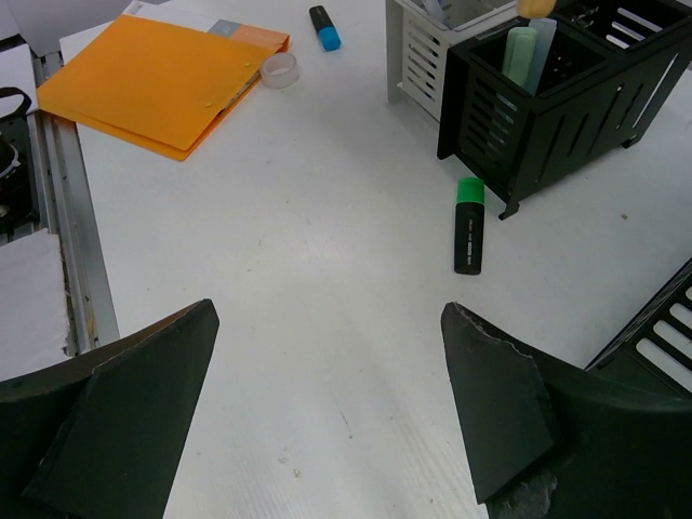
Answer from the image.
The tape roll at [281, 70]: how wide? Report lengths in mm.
50 mm, roughly.
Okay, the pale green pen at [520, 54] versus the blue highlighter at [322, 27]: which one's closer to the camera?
That would be the pale green pen.
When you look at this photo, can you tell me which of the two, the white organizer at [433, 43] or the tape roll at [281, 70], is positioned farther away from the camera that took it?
The tape roll, it's more distant.
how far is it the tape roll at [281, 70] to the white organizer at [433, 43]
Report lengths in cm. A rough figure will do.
approx 25 cm
